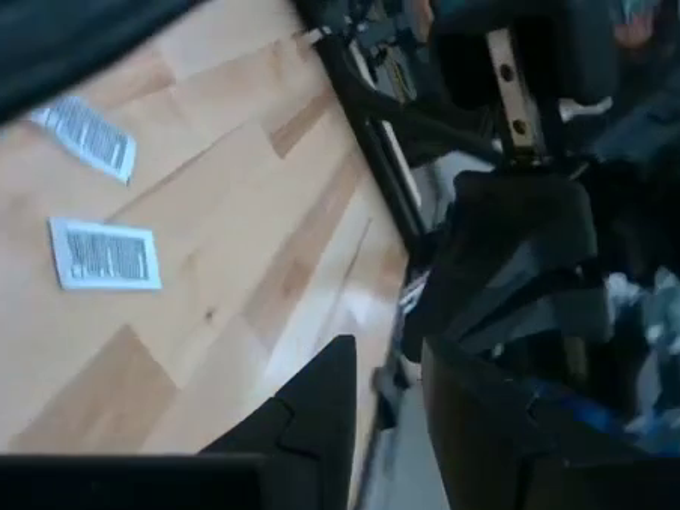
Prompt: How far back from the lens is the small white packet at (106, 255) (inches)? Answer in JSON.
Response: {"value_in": 9.2}

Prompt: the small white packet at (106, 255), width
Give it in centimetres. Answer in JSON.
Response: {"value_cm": 3.2}

